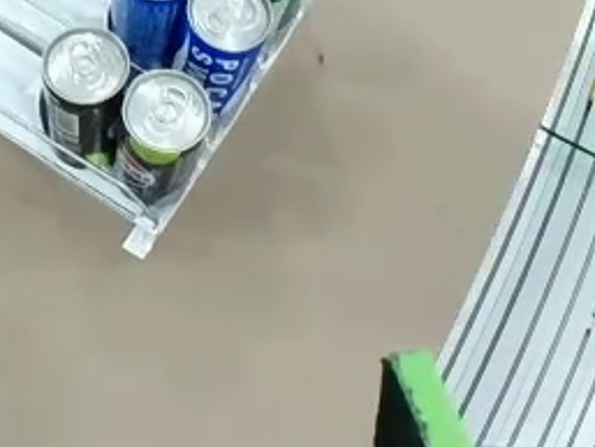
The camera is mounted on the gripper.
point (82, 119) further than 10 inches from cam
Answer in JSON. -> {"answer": true}
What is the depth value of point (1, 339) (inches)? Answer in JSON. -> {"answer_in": 21.0}
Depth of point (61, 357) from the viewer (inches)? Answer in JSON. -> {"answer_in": 21.3}
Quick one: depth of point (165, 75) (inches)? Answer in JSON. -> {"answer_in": 18.8}
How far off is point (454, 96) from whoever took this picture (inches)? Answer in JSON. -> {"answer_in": 26.3}
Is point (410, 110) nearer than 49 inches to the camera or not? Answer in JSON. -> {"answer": true}
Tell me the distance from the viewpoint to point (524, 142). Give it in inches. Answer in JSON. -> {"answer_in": 26.5}
